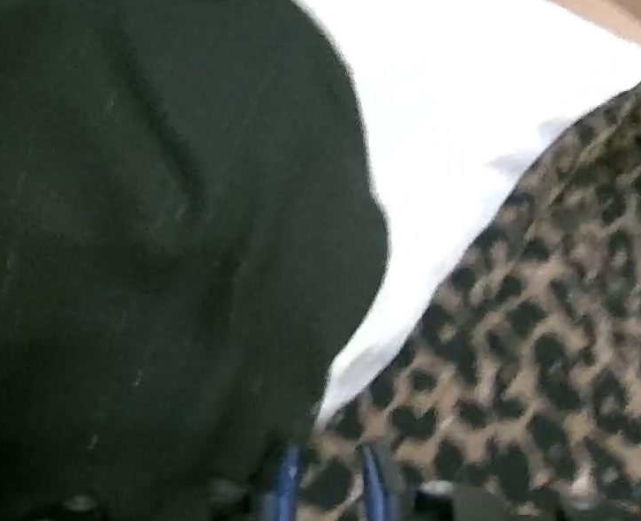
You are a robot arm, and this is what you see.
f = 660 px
Operator: How much further from the lens than the spot at pixel (x=389, y=433) is the spot at pixel (x=391, y=216), in centimeters? Just the number.
Robot: 6.1
Operator: Is the spot at pixel (x=297, y=130) more in the foreground than the spot at pixel (x=182, y=368)?
Robot: No
Operator: What depth would a depth sensor at the camera report for the spot at pixel (x=163, y=447), in centimeters? Just the number.
Robot: 17.4
Operator: Tell me the distance from the camera to the spot at pixel (x=235, y=6). Use centimeters. Just the number.
Robot: 24.6
Operator: distance the spot at pixel (x=182, y=368) and the spot at pixel (x=163, y=447)
Use centimeters. Just the number.
Robot: 2.4
